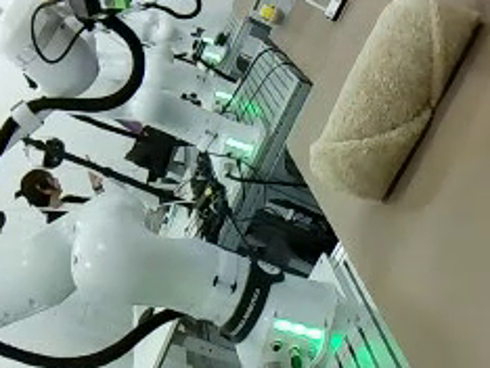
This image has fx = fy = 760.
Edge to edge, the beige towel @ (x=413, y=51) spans 87 mm.
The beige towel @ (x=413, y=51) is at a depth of 696 mm.
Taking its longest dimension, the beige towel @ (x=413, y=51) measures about 204 mm.
